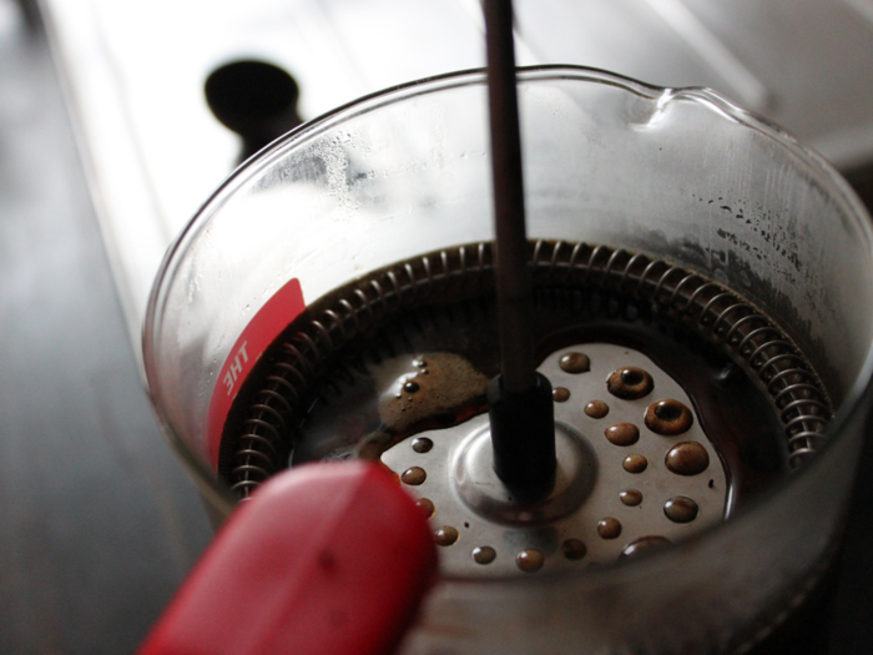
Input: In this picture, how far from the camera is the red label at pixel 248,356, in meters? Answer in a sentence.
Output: In camera coordinates, the red label at pixel 248,356 has a depth of 0.24 m.
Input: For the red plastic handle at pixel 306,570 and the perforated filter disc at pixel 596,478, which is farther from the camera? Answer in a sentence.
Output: Comparing the perforated filter disc at pixel 596,478 and the red plastic handle at pixel 306,570, the more distant object is the perforated filter disc.
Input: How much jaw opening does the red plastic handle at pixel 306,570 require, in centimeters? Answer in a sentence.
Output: Edge to edge, the red plastic handle at pixel 306,570 spans 2 cm.
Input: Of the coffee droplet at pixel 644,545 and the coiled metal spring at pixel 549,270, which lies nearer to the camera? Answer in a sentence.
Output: Of the coffee droplet at pixel 644,545 and the coiled metal spring at pixel 549,270, the lower depth value goes to the coffee droplet.
